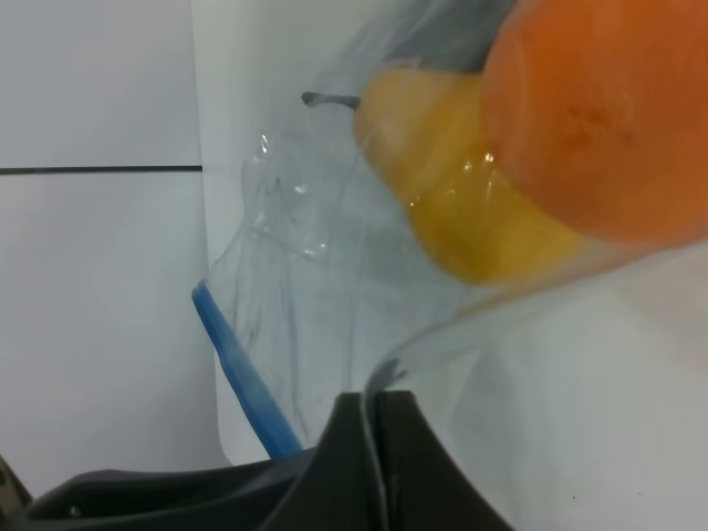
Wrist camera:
what depth is the point at (211,115) at
Report lengths in millimetres. Leave out the unit.
661

What depth would a depth sensor at the camera report for the point at (149,59)? Report lengths in millimetres. Leave out the unit.
693

How much further away from here is the point at (113,193) than the point at (526,462)? Report lengths in millimetres. Leave out the unit.
404

From the camera's point of view, is the point at (148,80) more than 1500 millimetres away? Write 1 for yes and 0 for no.
0

Ranking the point at (82,401) and the point at (392,500) by distance from the camera, which comes out farther?
point at (82,401)

Measure the point at (149,59) to the point at (82,401), straight line. Report lengths in millimetres. Leave out the unit.
368

how far the point at (148,80) from the point at (211,115)
Report lengths in millimetres. Leave out the unit.
91

how far apart the point at (113,193) and the point at (392,500)
Report lengths in millimetres. Leave out the unit.
668

